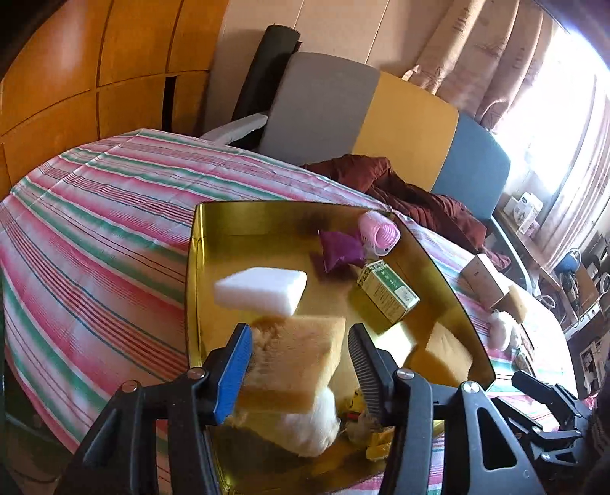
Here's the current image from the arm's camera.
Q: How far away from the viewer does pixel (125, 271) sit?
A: 20.8 centimeters or so.
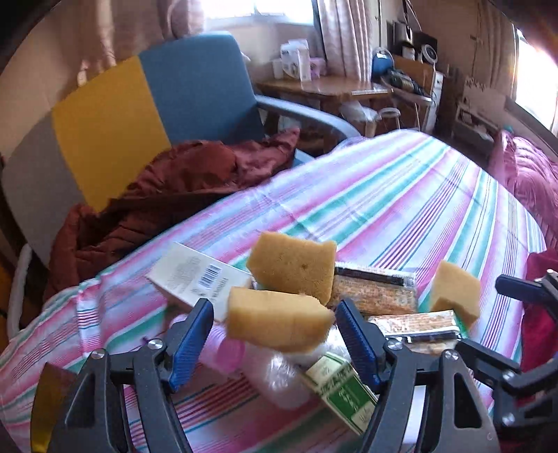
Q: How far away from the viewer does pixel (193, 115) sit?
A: 61.9 centimeters or so.
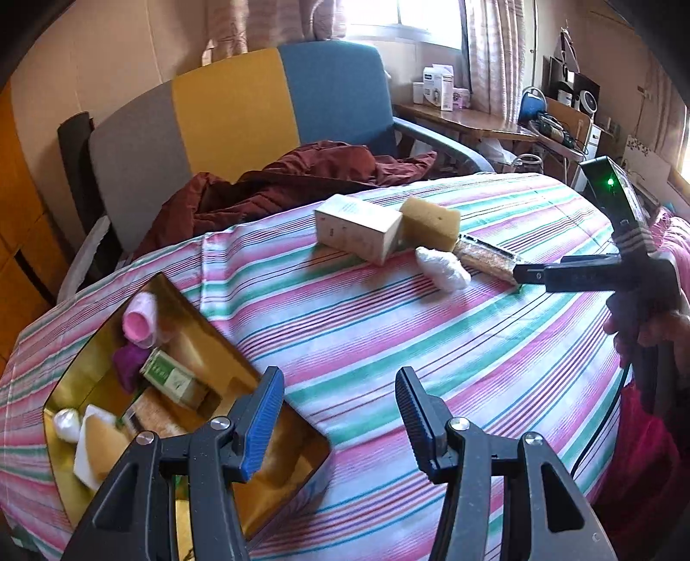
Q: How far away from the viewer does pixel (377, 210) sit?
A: 30.4 centimeters or so.
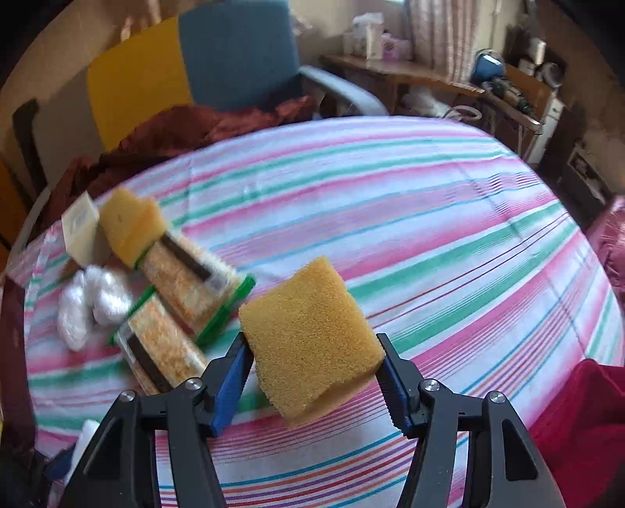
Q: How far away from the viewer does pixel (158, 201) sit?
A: 23.8 centimeters or so.
